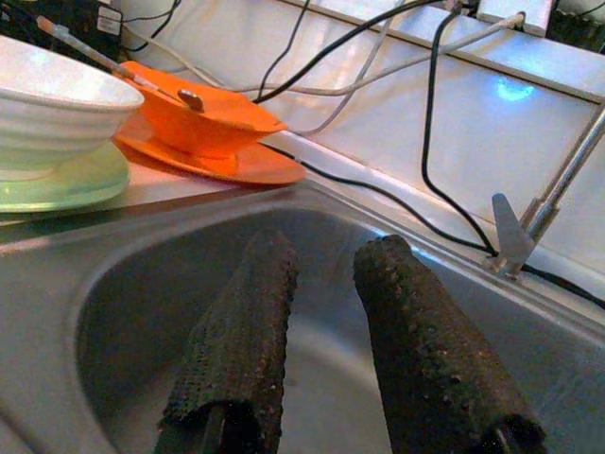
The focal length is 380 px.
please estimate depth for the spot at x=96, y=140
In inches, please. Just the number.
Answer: 8.9
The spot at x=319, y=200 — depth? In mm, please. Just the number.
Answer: 441
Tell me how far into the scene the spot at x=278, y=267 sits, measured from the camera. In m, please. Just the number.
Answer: 0.086
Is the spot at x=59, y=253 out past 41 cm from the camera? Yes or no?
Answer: no
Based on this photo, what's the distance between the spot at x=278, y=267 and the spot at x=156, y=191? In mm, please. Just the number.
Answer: 251
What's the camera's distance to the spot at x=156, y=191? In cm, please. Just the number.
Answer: 30.7
